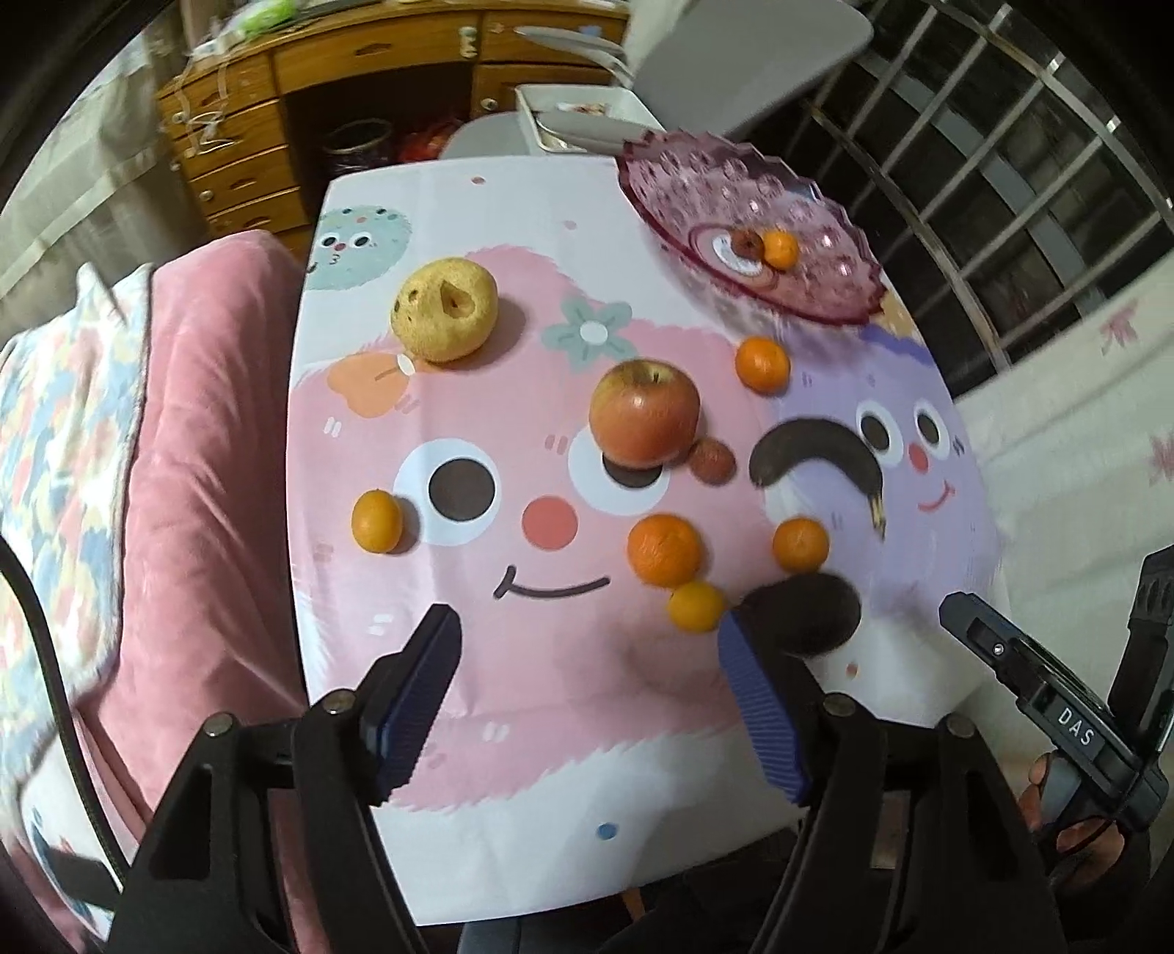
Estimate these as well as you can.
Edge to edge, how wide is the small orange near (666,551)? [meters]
0.044 m.
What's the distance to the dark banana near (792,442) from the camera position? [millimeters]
299 mm.
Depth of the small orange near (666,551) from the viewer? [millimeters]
243 mm.
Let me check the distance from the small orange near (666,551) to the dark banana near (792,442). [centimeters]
13.7 cm.
